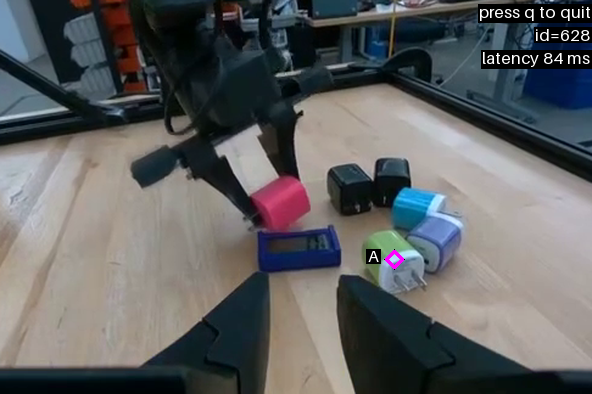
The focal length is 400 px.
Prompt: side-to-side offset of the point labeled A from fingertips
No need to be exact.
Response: right: 7 cm

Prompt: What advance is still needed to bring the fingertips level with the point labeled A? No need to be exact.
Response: 14 cm

